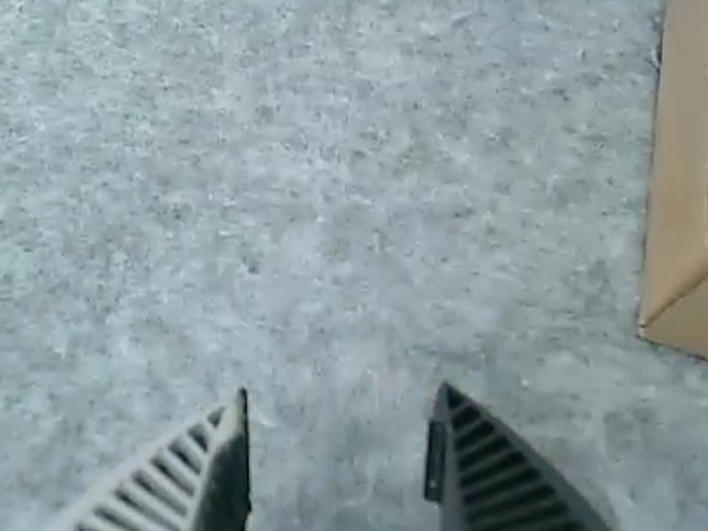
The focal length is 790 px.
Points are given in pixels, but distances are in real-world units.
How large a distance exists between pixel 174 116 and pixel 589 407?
147 millimetres

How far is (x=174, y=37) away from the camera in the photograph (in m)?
0.256

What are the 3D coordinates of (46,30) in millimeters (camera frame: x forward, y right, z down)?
(253, -98, -74)

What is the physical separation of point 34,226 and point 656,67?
0.674ft

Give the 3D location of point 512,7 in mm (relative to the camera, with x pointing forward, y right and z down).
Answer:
(280, 55, -90)

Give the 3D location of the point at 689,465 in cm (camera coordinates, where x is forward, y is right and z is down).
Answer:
(20.2, 8.5, 5.1)

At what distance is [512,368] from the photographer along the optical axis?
0.694 ft

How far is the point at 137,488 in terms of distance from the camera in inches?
3.99

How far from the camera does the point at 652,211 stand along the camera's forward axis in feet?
0.770

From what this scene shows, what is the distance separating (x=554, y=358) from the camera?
0.214 meters

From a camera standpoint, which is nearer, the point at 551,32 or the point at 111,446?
the point at 111,446

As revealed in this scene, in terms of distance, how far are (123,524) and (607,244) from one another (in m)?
0.177

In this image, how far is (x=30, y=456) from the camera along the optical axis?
188mm

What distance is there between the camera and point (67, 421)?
7.59 inches

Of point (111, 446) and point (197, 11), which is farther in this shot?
point (197, 11)

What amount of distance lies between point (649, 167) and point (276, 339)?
0.131m

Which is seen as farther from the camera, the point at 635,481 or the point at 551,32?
the point at 551,32

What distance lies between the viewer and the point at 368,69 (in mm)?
259

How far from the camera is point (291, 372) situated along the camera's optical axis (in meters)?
0.205

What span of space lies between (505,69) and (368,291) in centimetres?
9.8

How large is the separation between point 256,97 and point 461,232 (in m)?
0.077
